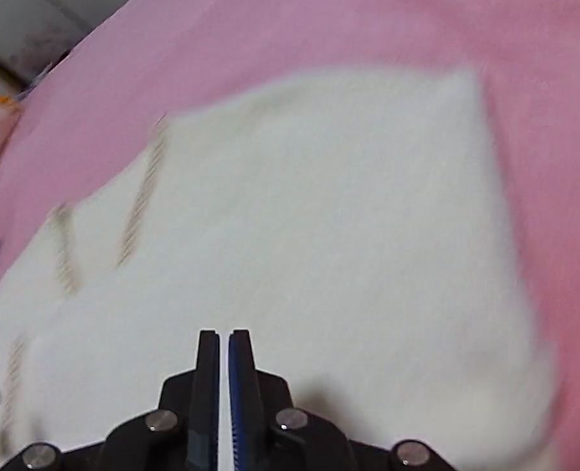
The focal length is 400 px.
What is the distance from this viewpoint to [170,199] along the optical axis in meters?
0.291

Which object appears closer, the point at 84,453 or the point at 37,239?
the point at 84,453

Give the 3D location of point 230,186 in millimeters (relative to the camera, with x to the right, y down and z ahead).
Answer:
(-39, -32, 258)

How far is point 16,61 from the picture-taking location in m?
1.896

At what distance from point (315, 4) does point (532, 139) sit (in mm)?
268

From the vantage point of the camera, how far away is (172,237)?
26.7 cm

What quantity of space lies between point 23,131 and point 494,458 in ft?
4.406

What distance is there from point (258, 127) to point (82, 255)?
0.205m

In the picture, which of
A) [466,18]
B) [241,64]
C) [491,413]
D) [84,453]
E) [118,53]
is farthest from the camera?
[118,53]

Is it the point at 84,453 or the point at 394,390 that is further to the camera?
the point at 394,390

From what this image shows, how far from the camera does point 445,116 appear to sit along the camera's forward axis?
0.193 meters

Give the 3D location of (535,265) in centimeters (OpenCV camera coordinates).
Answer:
(10.3, 1.2, 14.1)

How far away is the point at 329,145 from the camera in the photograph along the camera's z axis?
0.228 m

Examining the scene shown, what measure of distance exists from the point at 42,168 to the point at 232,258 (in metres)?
0.589

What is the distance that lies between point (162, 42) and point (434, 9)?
0.463 meters

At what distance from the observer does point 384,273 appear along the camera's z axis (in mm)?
169

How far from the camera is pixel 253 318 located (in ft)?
0.635

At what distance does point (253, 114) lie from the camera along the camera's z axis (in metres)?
0.286

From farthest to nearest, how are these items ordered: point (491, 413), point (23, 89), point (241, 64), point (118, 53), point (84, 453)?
point (23, 89), point (118, 53), point (241, 64), point (491, 413), point (84, 453)

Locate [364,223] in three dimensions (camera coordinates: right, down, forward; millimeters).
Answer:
(36, -6, 188)

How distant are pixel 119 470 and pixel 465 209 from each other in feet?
0.525

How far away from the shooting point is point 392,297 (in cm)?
16.1
